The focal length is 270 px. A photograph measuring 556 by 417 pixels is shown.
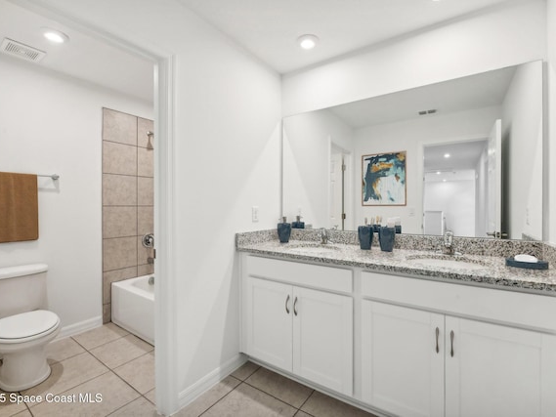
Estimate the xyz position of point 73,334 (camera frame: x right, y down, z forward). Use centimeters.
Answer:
(-189, 117, 256)

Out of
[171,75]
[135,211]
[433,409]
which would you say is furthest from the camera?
[135,211]

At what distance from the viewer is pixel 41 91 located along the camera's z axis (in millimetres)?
2380

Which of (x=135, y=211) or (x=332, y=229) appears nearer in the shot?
(x=332, y=229)

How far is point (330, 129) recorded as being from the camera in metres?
2.26

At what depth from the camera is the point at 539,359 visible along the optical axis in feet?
3.52

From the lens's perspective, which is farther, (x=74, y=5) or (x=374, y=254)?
(x=374, y=254)

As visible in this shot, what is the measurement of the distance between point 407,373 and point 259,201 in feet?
4.91

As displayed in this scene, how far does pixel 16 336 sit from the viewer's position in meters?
1.74

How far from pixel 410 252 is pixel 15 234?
300 cm

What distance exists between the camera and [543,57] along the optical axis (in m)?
1.48

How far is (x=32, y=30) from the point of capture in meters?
1.85

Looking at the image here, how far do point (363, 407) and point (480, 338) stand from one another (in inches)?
31.5

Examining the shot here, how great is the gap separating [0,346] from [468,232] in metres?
3.01

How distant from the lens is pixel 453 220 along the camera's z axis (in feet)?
5.88

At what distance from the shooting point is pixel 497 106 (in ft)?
5.32

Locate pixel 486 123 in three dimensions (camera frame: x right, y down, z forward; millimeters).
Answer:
(1292, -528, 1667)

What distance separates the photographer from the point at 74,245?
2584 mm

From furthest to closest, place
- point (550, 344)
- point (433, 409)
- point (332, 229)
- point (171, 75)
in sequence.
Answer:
point (332, 229)
point (171, 75)
point (433, 409)
point (550, 344)

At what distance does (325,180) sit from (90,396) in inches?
87.6

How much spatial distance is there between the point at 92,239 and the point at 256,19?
246 cm

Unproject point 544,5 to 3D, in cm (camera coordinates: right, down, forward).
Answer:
(146, -111, 147)

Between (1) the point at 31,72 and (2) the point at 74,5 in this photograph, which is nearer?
(2) the point at 74,5
